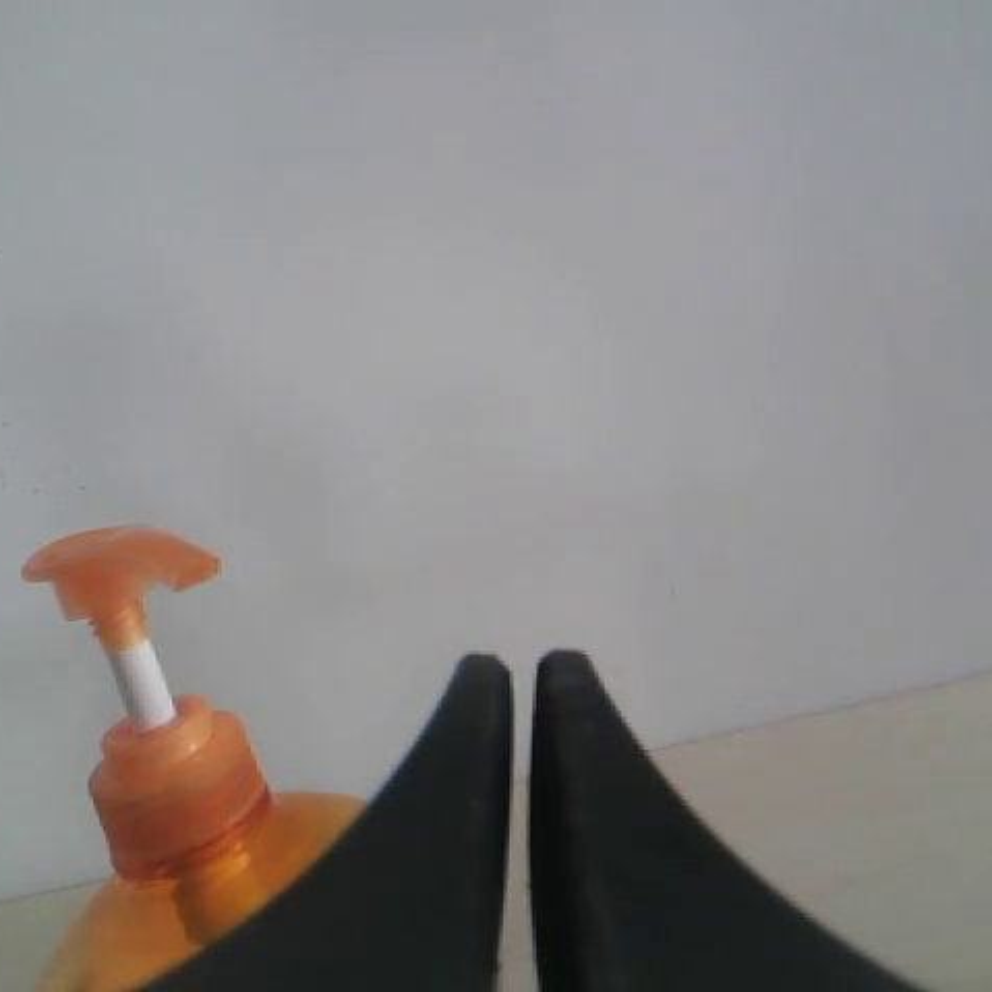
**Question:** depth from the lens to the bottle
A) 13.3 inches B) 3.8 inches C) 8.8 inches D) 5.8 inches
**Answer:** C) 8.8 inches

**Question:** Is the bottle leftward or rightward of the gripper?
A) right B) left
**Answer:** B) left

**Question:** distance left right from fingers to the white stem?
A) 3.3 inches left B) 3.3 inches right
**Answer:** A) 3.3 inches left

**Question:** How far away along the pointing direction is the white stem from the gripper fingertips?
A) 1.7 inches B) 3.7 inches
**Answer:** B) 3.7 inches

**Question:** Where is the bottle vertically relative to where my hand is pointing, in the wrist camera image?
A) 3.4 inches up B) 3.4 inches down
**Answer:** B) 3.4 inches down

